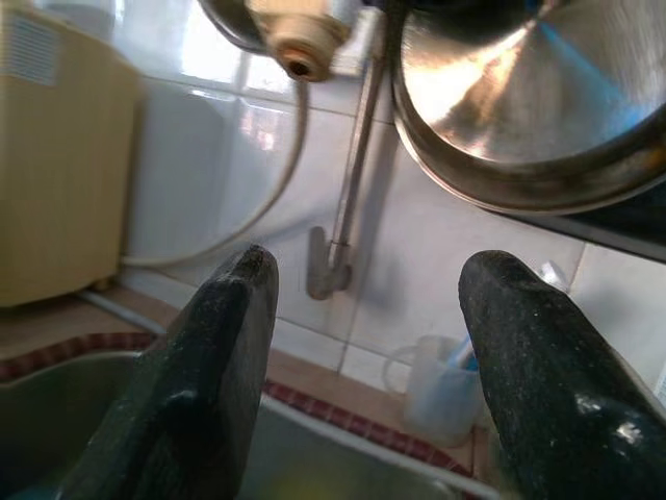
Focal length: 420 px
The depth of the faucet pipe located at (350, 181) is 408 mm.
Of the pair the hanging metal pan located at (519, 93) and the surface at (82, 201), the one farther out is the surface at (82, 201).
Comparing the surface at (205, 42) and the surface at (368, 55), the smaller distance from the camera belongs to the surface at (368, 55).
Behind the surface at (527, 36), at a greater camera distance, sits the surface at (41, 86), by 63 mm.
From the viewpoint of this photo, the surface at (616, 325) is 376 mm away.
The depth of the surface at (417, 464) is 345 mm.
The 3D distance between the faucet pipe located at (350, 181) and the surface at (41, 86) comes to 289 mm.
